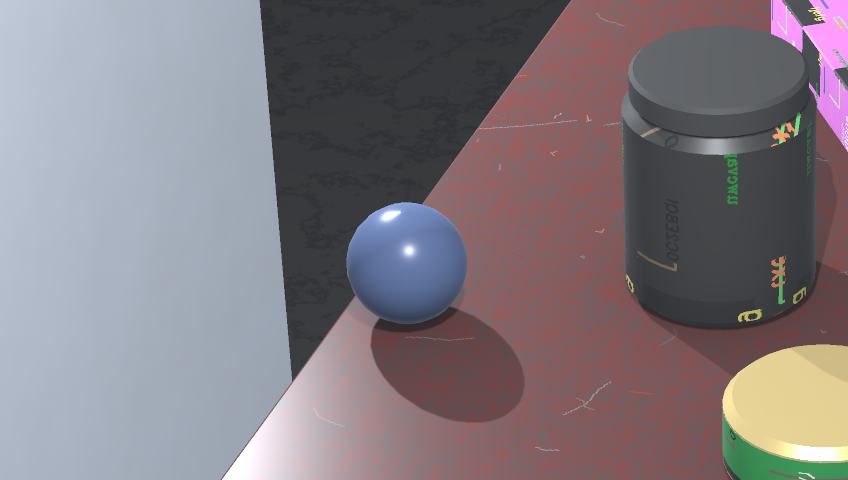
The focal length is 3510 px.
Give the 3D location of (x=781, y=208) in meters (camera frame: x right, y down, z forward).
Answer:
(0.158, -0.014, 1.554)

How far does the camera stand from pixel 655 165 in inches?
60.93

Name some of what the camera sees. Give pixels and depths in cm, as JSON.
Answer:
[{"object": "jar", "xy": [719, 176], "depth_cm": 153.6}]

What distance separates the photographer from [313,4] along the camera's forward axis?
3.57m

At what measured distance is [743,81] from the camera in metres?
1.54

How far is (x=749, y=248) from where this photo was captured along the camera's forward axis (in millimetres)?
1557

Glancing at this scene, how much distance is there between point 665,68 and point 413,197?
1.68m

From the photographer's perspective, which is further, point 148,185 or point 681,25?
point 148,185

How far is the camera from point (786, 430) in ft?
4.76

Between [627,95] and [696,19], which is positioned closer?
[627,95]

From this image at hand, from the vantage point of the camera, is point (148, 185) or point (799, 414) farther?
point (148, 185)

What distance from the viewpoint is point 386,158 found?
329.9cm

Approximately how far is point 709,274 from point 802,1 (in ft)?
0.85

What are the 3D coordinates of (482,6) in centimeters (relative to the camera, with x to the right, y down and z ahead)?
(5.9, -23.6, 354.9)

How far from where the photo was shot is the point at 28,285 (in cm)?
183.2

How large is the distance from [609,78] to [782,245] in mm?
247

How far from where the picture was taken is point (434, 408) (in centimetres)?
154.1

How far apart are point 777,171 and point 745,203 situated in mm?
20
